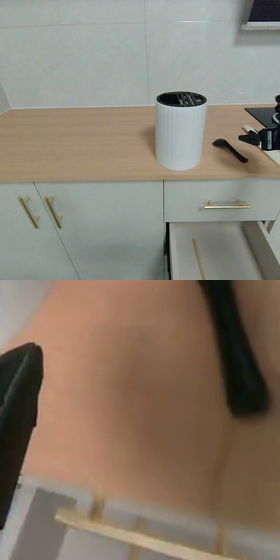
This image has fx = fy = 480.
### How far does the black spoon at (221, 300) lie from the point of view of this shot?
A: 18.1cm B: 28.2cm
B

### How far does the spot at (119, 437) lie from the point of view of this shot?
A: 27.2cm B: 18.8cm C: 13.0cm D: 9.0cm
A

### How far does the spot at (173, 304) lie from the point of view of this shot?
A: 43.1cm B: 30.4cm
B

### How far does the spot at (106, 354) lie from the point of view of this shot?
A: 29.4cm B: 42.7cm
A

